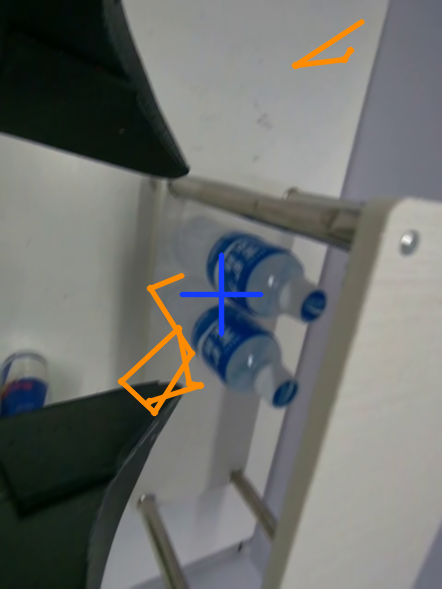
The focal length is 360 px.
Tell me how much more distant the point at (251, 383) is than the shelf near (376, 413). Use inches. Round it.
I'd say 4 in.
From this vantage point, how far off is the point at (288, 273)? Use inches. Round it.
Its depth is about 11 in.
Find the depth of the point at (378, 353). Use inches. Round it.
Somewhere near 7 in.
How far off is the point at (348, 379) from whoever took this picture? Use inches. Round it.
I'd estimate 7 in.
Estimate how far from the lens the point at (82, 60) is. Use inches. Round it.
Depth: 3 in.
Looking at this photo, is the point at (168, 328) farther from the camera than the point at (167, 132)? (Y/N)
Y
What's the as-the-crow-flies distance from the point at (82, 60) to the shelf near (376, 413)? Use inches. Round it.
Close to 8 in.
